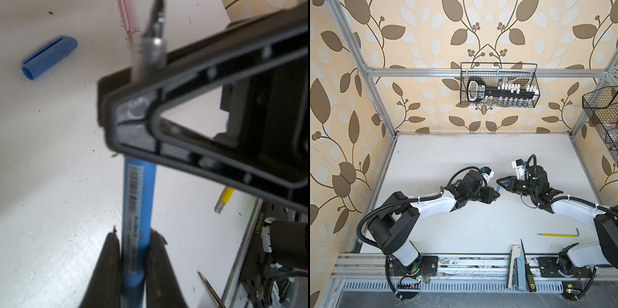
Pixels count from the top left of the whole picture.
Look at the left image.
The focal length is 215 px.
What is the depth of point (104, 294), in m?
0.06
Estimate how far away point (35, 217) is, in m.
0.16
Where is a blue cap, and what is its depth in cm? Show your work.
Pixel: (49, 58)
Edges: (23, 74), (73, 38)
Size in pixels = sqrt((73 - 23)^2 + (74 - 38)^2) = 62 px
Physical size: about 5.7 cm
Distance from the camera = focal length * physical size / size in pixels = 215 * 5.7 / 62 = 19.8 cm
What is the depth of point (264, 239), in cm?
33.8
